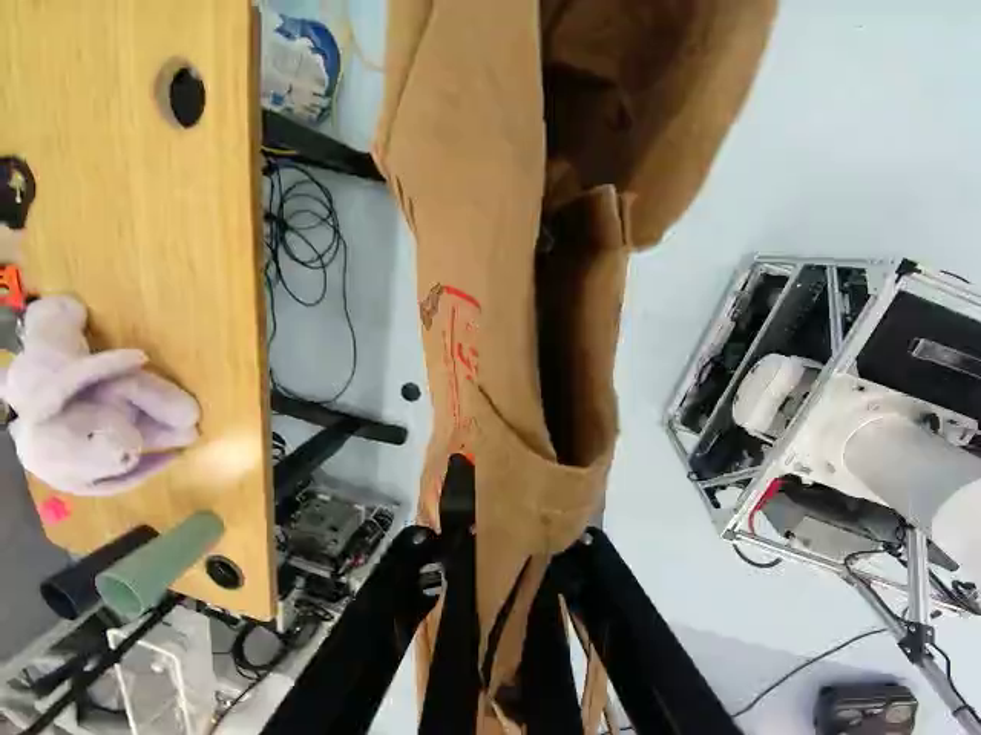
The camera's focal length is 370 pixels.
Output the position of the green cup relative to the camera: x, y, z in mm, axes x right, y down, z forward. Answer: -548, 297, 535
Camera-frame coordinates of the plush (x right, y down, z forward), in mm? Answer: -555, 55, 487
